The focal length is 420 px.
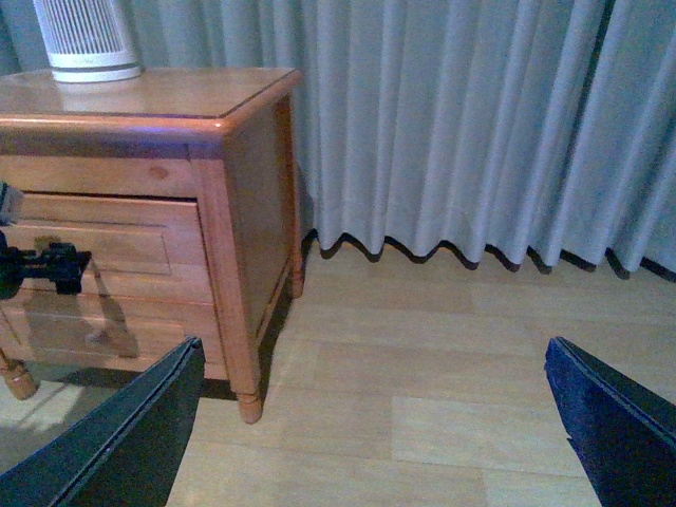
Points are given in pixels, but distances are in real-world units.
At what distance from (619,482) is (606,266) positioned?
128.6 centimetres

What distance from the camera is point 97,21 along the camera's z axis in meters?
0.611

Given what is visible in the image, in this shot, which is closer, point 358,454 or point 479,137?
point 358,454

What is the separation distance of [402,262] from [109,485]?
1089 mm

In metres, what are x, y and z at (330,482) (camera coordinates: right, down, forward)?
(-0.012, 0.330, 0.615)

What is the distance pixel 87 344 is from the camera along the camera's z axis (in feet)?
2.040

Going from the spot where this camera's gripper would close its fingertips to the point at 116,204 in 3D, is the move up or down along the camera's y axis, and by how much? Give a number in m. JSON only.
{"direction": "up", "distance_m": 0.086}

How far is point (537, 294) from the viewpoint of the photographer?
1.036m

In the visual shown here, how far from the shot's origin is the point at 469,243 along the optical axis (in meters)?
1.080

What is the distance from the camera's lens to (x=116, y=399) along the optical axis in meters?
0.076

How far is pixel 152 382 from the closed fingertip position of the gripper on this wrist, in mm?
48

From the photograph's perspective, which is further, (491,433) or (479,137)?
(479,137)

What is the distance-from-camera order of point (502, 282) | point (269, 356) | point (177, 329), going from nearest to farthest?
point (177, 329), point (269, 356), point (502, 282)

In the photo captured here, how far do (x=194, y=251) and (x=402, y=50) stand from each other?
2.041 ft

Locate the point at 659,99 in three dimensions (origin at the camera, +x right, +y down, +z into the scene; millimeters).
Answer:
(657, -324, 852)

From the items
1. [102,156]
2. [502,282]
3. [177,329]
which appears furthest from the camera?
[502,282]

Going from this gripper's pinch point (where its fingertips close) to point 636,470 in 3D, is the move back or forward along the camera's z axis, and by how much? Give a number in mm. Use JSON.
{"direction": "back", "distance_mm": 26}

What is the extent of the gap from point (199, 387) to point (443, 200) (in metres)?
0.994

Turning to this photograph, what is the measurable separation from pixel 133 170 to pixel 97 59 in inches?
11.84

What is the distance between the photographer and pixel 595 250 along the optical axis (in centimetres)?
106.6

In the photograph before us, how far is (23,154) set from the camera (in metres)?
0.468

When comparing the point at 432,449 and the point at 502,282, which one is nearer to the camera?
the point at 432,449

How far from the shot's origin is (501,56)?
853 mm

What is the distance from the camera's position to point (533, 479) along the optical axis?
0.620 metres

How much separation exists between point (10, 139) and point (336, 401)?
0.598m

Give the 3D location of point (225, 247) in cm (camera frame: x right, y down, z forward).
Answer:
(-13.5, -1.3, 50.5)

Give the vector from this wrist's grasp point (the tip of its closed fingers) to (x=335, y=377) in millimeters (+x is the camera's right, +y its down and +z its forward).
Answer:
(-13, 203, 694)
